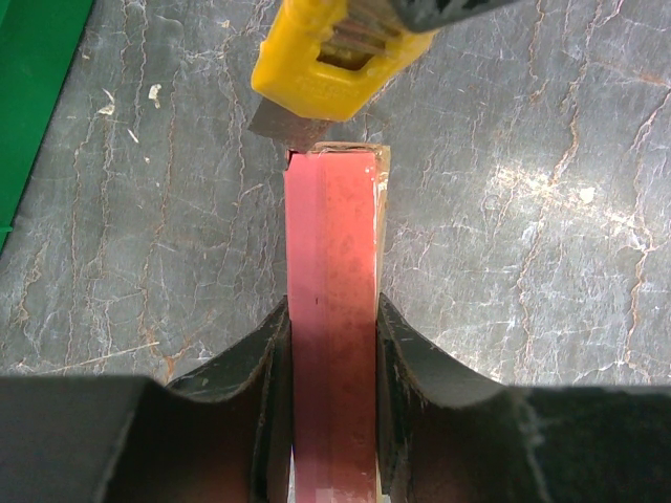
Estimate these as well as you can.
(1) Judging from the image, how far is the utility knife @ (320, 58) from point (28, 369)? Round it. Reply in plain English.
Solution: The distance is about 24 cm.
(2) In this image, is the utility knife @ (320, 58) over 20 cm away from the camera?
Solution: No
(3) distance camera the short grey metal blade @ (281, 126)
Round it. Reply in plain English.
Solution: That's 9 cm.
